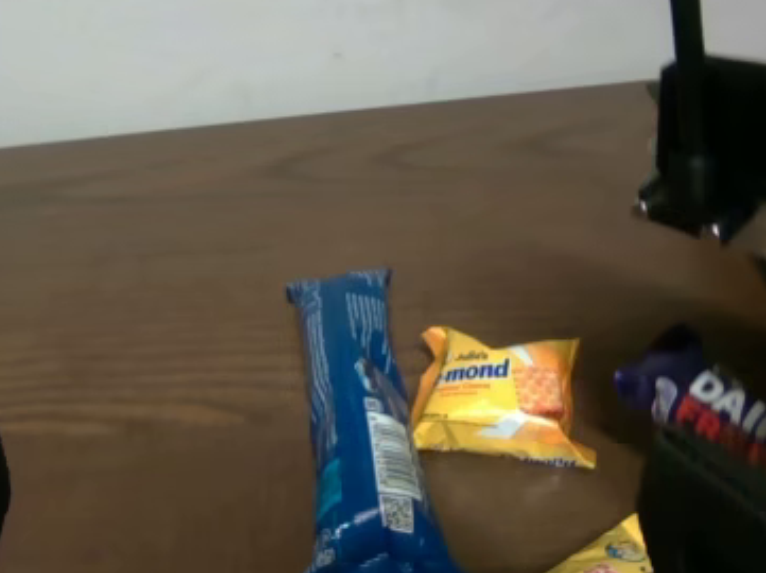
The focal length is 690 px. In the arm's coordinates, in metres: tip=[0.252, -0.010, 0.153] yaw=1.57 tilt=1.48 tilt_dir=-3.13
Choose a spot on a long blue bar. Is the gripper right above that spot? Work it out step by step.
Long blue bar: pixel (361, 438)
Going straight down, the gripper lands: below the picture
Offset right in the picture ≈ 0.006 m
Offset up in the picture ≈ 0.110 m
Picture right, in the arm's axes = (cos(yaw), sin(yaw)) = (cos(1.57), sin(1.57)) = (0.001, 1.000)
Picture up, in the arm's axes = (-sin(yaw), cos(yaw)) = (-1.000, 0.001)
Move = offset right × picture right + offset up × picture up = 0.006 × (0.001, 1.000) + 0.110 × (-1.000, 0.001) = (-0.110, 0.006) m
New position = tip + move = (0.252, -0.010) + (-0.110, 0.006) = (0.142, -0.004) m
Length of the move = √((-0.110)² + 0.006²) = 0.110 m
Lined up (within 0.02 m)? 0.110 ≥ 0.02, so no
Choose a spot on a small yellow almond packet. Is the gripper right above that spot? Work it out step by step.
Small yellow almond packet: pixel (501, 395)
Going straight down, the gripper lands: below the picture
Offset right in the picture ≈ 0.063 m
Offset up in the picture ≈ 0.136 m
Picture right, in the arm's axes = (cos(yaw), sin(yaw)) = (cos(1.57), sin(1.57)) = (0.001, 1.000)
Picture up, in the arm's axes = (-sin(yaw), cos(yaw)) = (-1.000, 0.001)
Move = offset right × picture right + offset up × picture up = 0.063 × (0.001, 1.000) + 0.136 × (-1.000, 0.001) = (-0.136, 0.063) m
New position = tip + move = (0.252, -0.010) + (-0.136, 0.063) = (0.116, 0.053) m
Length of the move = √((-0.136)² + 0.063²) = 0.150 m
Lined up (within 0.02 m)? 0.150 ≥ 0.02, so no
